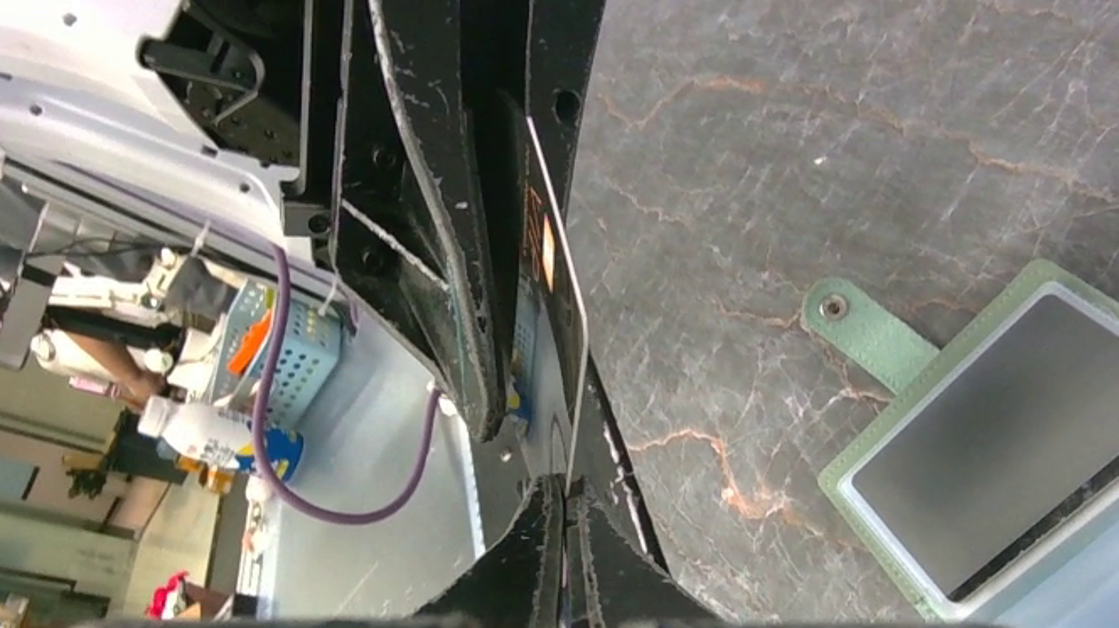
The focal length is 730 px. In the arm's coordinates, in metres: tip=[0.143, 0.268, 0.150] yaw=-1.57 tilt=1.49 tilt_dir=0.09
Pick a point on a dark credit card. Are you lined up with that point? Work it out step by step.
Dark credit card: at (560, 287)
Going straight down, the gripper lands at: (910, 618)
Gap right in the picture ~ 0.012 m, after correcting for the viewing angle (in raw pixels, the point is left of the landing spot)
Gap up in the picture ~ 0.039 m
Picture right, in the arm's axes = (cos(yaw), sin(yaw)) = (cos(-1.57), sin(-1.57)) = (0.001, -1.000)
Picture up, in the arm's axes = (-sin(yaw), cos(yaw)) = (1.000, 0.001)
Move = gap right * picture right + gap up * picture up = 0.012 * (0.001, -1.000) + 0.039 * (1.000, 0.001) = (0.039, -0.012) m
New position = tip + move = (0.143, 0.268) + (0.039, -0.012) = (0.182, 0.256) m
Length of the move = sqrt(0.039**2 + (-0.012)**2) = 0.041 m
Lined up (within 0.02 m)? 0.041 >= 0.02, so no
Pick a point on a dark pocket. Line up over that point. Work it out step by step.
Dark pocket: at (1011, 441)
Going straight down, the gripper lands at: (910, 618)
Gap right in the picture ~ 0.044 m
Gap up in the picture ~ 0.045 m
Picture right, in the arm's axes = (cos(yaw), sin(yaw)) = (cos(-1.57), sin(-1.57)) = (0.001, -1.000)
Picture up, in the arm's axes = (-sin(yaw), cos(yaw)) = (1.000, 0.001)
Move = gap right * picture right + gap up * picture up = 0.044 * (0.001, -1.000) + 0.045 * (1.000, 0.001) = (0.045, -0.044) m
New position = tip + move = (0.143, 0.268) + (0.045, -0.044) = (0.188, 0.224) m
Length of the move = sqrt(0.045**2 + (-0.044)**2) = 0.063 m
Already lined up (within 0.02 m)? 0.063 >= 0.02, so no
